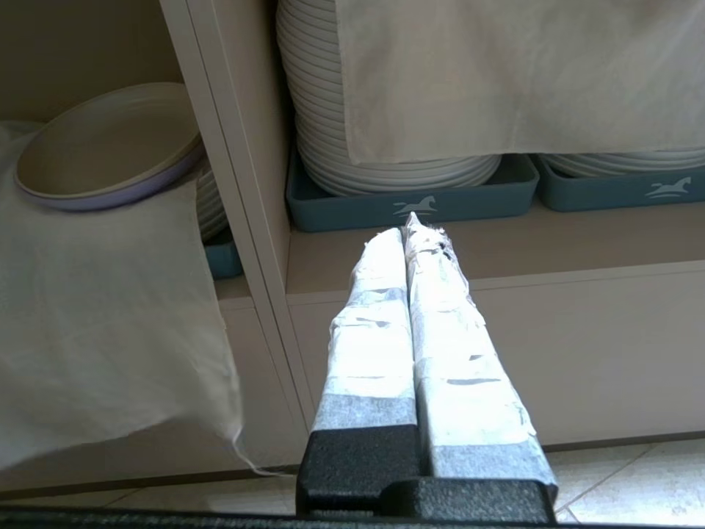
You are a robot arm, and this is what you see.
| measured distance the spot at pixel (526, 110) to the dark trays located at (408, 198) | 13.1 centimetres |
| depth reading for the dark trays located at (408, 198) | 46.0 centimetres |
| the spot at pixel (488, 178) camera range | 46.6 centimetres |
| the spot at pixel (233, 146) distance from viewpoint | 32.9 centimetres |
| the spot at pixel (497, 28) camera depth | 35.6 centimetres |
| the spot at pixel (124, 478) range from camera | 66.3 centimetres |
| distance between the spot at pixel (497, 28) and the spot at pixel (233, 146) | 21.9 centimetres |
